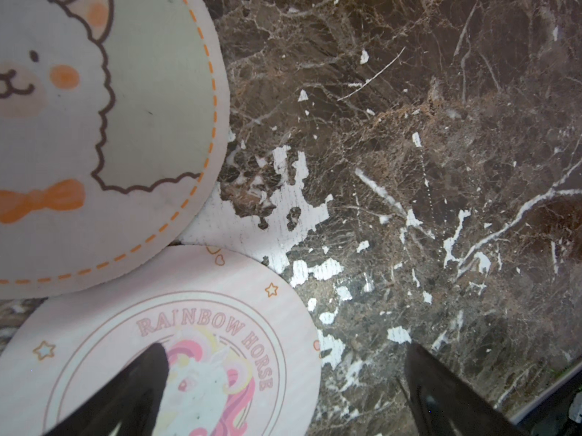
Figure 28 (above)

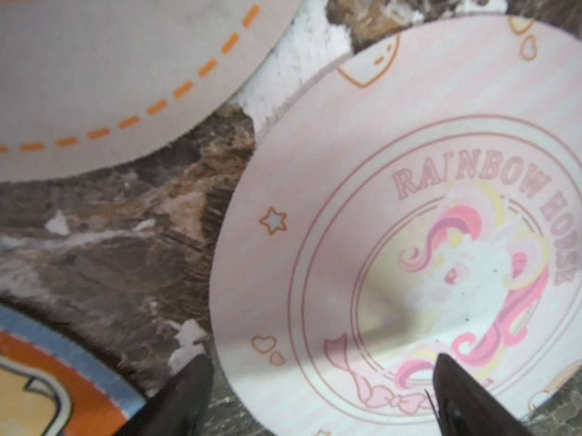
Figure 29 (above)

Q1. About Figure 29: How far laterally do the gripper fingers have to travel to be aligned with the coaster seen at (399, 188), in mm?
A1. Right 25 millimetres

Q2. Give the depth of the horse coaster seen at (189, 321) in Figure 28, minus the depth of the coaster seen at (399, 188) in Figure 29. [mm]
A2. 55 millimetres

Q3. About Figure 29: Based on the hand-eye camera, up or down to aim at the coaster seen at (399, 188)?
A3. Up

